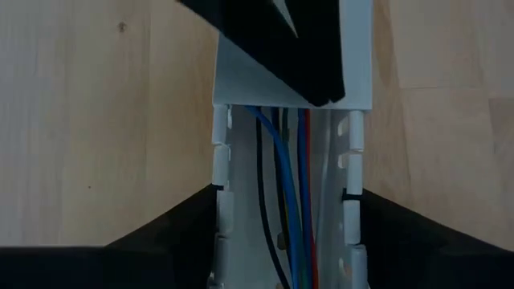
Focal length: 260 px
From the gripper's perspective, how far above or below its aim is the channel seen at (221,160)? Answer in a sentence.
Nudge it 2.0 centimetres up.
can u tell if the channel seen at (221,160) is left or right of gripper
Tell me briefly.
My answer: left.
